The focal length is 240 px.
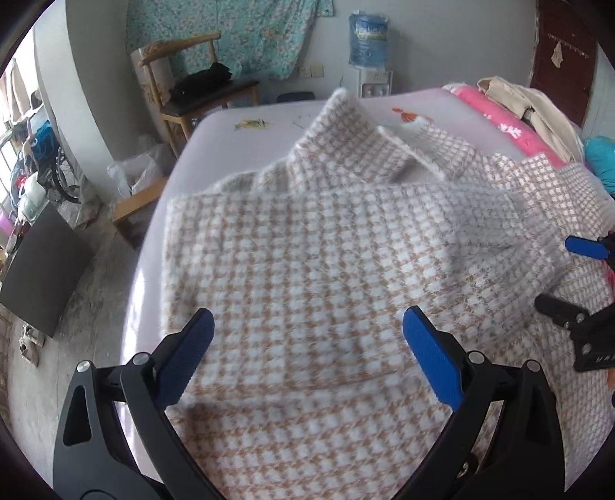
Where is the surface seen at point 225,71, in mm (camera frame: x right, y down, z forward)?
(-409, -851, 865)

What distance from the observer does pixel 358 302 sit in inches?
6.12

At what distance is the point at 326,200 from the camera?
203mm

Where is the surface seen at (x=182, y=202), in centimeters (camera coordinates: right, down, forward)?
(-11.4, -3.8, 18.8)

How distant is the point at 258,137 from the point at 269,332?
0.924ft

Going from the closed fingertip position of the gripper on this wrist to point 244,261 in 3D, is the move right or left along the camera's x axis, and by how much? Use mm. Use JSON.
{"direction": "left", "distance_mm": 47}

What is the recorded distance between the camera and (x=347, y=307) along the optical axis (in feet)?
0.506

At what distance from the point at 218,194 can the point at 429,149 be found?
0.250 metres

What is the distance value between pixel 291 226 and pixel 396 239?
8.3cm

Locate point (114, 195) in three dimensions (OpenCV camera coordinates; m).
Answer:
(-1.175, -0.300, 1.041)

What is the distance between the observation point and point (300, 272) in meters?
0.170

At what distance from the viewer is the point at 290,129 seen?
33.0 cm

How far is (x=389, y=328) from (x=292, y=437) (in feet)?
0.307

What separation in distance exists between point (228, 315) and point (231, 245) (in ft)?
0.176

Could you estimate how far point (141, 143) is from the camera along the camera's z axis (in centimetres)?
106.8

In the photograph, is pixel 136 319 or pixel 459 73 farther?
pixel 459 73

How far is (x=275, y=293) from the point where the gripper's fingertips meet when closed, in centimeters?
3.8

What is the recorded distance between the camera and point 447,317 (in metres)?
0.132

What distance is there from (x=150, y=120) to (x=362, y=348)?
5.572 ft

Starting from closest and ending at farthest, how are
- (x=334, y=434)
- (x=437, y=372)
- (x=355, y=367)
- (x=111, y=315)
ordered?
(x=437, y=372), (x=334, y=434), (x=355, y=367), (x=111, y=315)

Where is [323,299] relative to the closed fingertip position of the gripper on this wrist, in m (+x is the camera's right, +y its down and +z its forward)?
(0.010, 0.002, 0.028)

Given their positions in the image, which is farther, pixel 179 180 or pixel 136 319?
pixel 179 180

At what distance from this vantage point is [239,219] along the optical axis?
0.181 meters

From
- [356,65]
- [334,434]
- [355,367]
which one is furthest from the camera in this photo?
[356,65]

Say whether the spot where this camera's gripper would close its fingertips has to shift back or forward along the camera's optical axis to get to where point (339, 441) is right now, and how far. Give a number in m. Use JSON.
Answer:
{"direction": "back", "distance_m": 0.030}

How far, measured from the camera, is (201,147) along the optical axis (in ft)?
1.041
